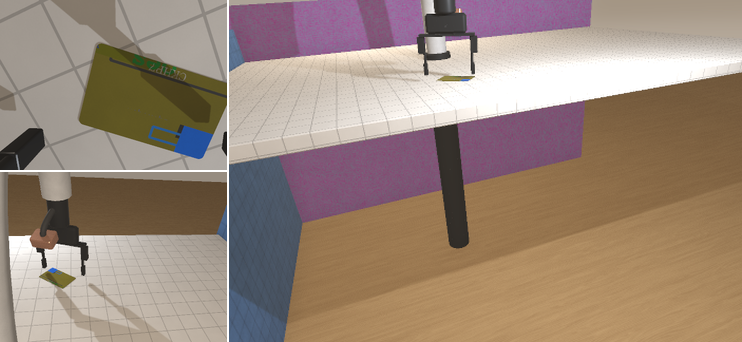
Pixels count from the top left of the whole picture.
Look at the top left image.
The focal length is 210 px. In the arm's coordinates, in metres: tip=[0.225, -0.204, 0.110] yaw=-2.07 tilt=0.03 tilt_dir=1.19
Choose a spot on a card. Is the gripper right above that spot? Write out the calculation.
Card: at (153, 101)
Where the gripper would land: (135, 128)
Error right in the picture ≈ 0.011 m
Error up in the picture ≈ 0.019 m
Picture right, in the arm's axes = (cos(yaw), sin(yaw)) = (cos(-2.07), sin(-2.07)) = (-0.479, -0.878)
Picture up, in the arm's axes = (-sin(yaw), cos(yaw)) = (0.878, -0.479)
Move = error right * picture right + error up * picture up = 0.011 * (-0.479, -0.878) + 0.019 * (0.878, -0.479) = (0.011, -0.019) m
New position = tip + move = (0.225, -0.204) + (0.011, -0.019) = (0.236, -0.223) m
Length of the move = sqrt(0.011^2 + (-0.019)^2) = 0.022 m
Lined up (within 0.02 m)? 0.022 >= 0.02, so no
